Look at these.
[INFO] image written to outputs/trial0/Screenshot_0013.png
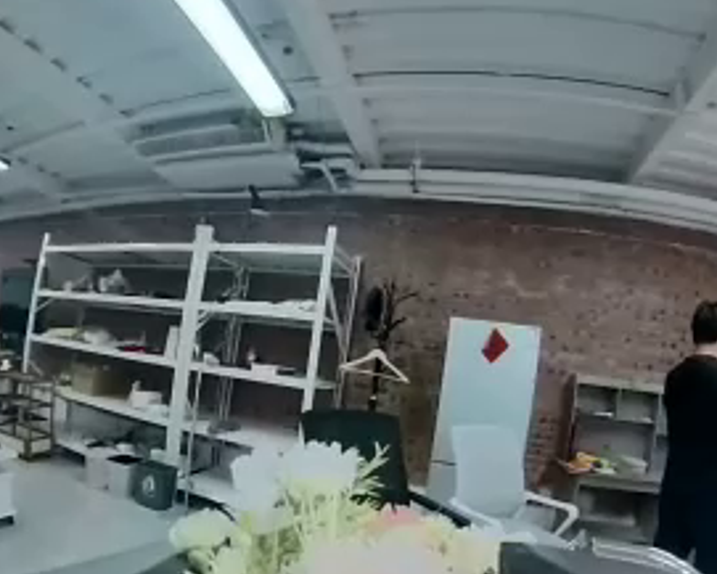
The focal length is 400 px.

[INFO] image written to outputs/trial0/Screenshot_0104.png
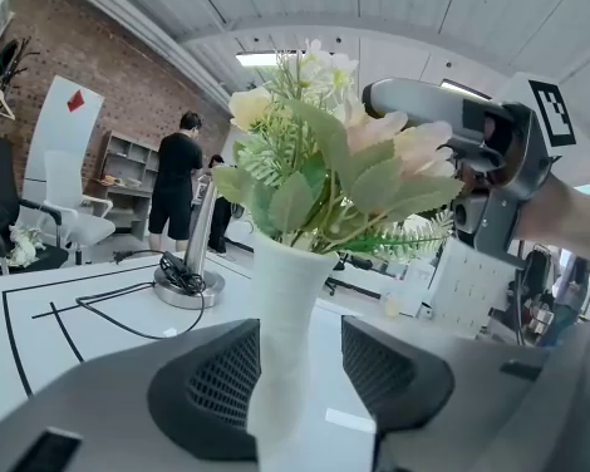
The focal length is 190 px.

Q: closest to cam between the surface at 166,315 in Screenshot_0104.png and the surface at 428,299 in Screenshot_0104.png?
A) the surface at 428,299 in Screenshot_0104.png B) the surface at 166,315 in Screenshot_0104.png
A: B
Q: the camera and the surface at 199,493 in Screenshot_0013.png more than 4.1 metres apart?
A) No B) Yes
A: A
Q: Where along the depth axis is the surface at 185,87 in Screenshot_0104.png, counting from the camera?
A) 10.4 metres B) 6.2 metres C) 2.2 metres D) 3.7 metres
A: C
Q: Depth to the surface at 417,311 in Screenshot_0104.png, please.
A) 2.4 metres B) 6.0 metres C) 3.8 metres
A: A
